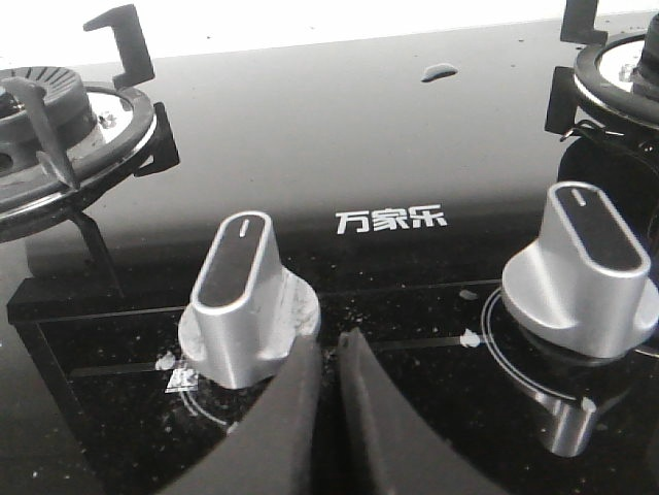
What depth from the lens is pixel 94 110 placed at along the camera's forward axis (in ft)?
1.127

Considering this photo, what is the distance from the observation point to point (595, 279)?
0.124 m

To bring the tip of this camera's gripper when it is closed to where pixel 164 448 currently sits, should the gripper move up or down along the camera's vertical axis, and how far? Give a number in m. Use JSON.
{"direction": "down", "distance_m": 0.029}

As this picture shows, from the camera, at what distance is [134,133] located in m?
0.307

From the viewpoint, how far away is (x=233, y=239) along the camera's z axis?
0.151 metres

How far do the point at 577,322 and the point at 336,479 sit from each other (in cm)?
7.6

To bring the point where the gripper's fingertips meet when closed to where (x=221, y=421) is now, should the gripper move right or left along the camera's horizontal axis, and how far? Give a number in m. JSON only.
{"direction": "left", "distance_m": 0.031}

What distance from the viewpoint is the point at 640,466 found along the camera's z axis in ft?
0.410

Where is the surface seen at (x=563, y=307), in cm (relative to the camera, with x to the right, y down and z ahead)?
(6.3, 2.2, 13.7)

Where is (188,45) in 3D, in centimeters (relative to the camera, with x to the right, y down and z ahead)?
(-14.4, -18.4, 52.0)

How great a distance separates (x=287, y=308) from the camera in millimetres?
153

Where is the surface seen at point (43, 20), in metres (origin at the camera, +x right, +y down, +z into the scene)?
(-0.293, -0.211, 0.525)

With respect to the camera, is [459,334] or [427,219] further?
[427,219]

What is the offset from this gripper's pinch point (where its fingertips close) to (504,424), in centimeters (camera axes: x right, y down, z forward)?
(4.7, 2.0, 2.2)

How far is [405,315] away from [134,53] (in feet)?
0.963

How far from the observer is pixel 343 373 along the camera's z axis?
95mm

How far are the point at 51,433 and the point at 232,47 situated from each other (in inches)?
15.91

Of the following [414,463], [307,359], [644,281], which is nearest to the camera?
[414,463]

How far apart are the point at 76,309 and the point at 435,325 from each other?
134mm

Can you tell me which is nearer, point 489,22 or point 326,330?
point 326,330

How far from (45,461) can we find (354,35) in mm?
447

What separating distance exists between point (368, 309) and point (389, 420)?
0.326 feet

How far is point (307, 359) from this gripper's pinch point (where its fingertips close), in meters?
0.021

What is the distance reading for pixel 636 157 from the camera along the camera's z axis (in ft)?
0.785

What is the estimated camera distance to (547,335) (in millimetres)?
141

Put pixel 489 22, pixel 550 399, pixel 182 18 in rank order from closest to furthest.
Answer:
pixel 550 399 → pixel 489 22 → pixel 182 18

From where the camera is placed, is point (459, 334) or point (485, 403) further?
point (459, 334)
